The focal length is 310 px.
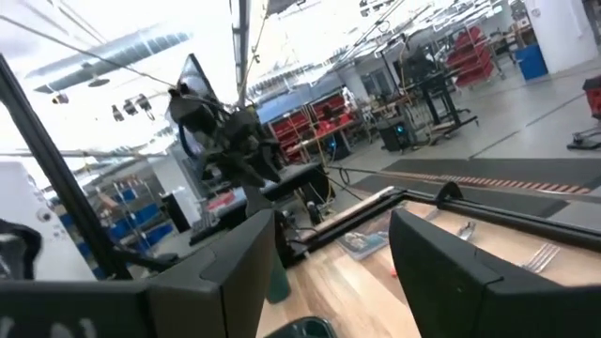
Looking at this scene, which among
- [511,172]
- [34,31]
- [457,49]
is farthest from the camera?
[457,49]

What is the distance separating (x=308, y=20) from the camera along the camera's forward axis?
456.9 centimetres

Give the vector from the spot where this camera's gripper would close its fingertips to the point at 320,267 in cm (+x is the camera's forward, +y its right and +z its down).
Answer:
(59.4, 2.8, 20.4)

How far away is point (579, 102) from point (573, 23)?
1531 mm

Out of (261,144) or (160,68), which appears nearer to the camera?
(261,144)

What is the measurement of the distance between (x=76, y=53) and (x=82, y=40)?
0.671ft

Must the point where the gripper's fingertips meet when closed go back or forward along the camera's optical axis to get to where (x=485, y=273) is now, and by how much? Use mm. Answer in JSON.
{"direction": "back", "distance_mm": 48}

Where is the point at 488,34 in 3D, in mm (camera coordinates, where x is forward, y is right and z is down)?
(4744, 2913, -2164)

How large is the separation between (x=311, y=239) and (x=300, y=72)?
4230 millimetres

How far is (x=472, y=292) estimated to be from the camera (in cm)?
6.2

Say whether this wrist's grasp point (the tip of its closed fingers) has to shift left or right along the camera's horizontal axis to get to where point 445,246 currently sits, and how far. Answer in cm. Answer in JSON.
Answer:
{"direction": "right", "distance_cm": 2.4}

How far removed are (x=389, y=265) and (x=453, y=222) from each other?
0.164 metres

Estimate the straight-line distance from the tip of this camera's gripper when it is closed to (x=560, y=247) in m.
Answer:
0.469

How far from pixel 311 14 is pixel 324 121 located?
161.8 centimetres

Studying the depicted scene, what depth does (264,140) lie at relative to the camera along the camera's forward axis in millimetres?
611

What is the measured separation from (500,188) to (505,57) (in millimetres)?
3492

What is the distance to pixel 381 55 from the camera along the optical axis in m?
4.820

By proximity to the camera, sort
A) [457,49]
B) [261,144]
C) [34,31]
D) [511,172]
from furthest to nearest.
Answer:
[457,49]
[34,31]
[511,172]
[261,144]

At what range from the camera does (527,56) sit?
4694mm

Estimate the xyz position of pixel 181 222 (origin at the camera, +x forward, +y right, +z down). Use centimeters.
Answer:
(232.4, -94.1, 39.0)

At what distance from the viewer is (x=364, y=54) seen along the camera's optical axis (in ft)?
15.704

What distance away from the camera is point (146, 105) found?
4360 mm

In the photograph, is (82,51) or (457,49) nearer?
(82,51)

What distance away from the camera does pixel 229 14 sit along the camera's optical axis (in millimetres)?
4081

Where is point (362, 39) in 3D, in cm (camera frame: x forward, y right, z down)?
(470.5, 91.3, -204.4)

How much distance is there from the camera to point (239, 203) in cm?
125.8
